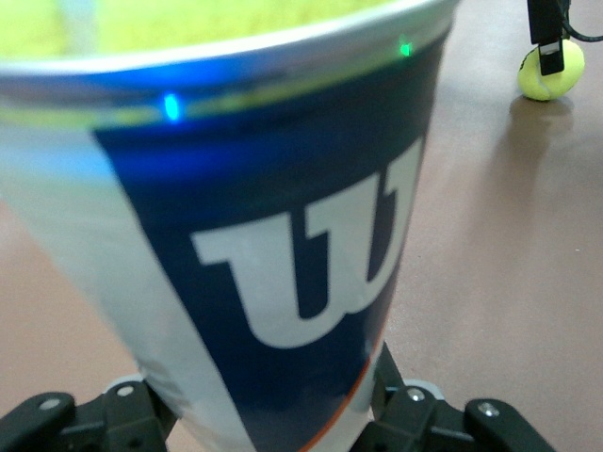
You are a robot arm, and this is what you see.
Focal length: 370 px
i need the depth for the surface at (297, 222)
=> 62 millimetres from the camera.
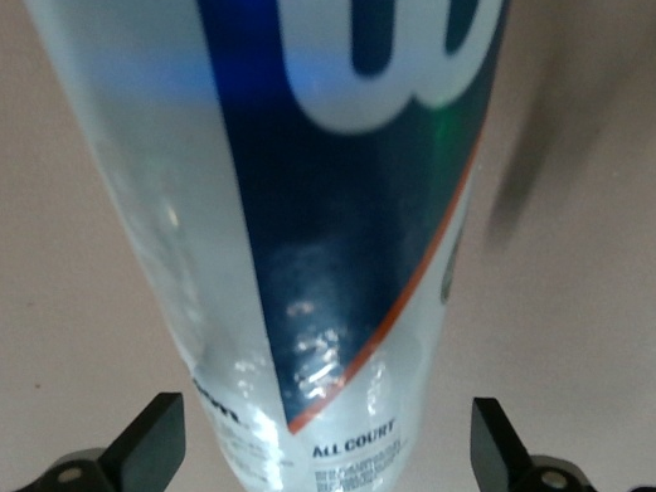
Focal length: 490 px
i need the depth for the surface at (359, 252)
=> 75 millimetres from the camera.
